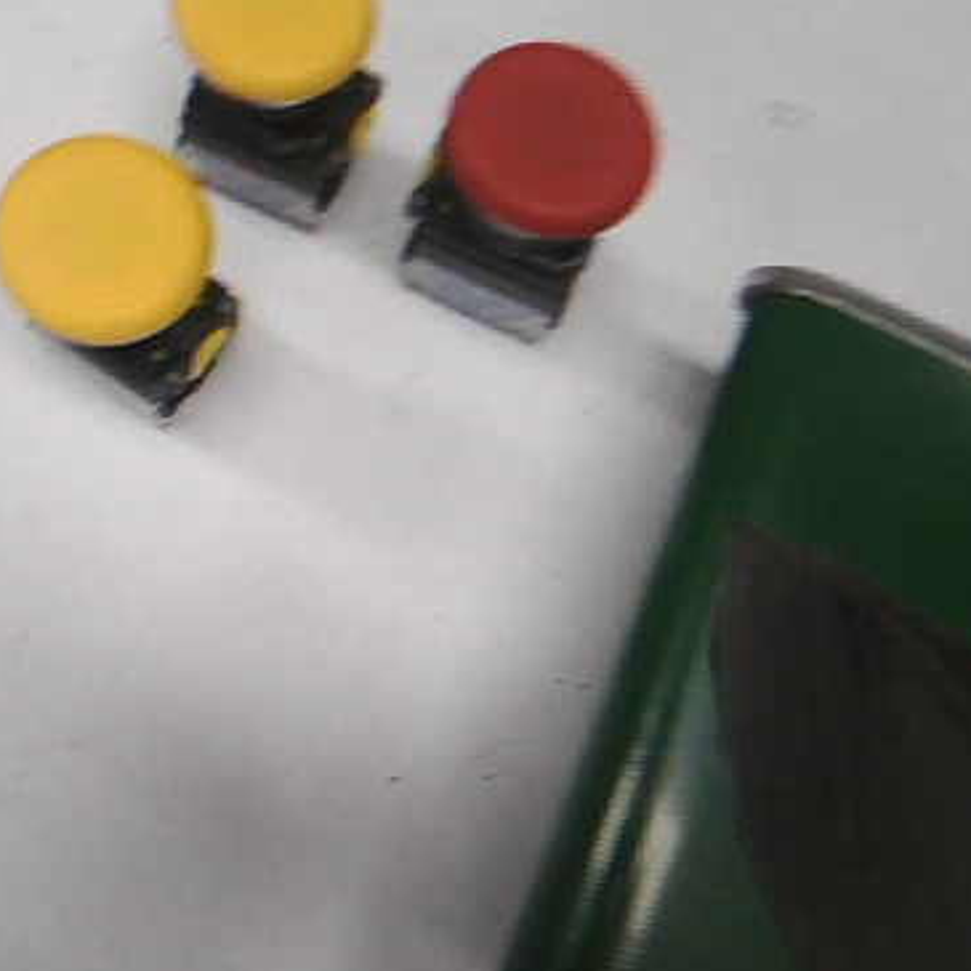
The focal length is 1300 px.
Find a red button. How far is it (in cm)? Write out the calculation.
Position in the image: (549, 129)
Opposite edges: (458, 92), (648, 188)
Apparent size = sqrt((648 - 458)^2 + (188 - 92)^2) = 213 px
Real size ≈ 3.8 cm
Distance = focal length * real size / apparent size = 1300 * 3.8 / 213 = 23.2 cm
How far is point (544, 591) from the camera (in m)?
0.282
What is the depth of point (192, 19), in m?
0.237
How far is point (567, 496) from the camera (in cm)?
28.9
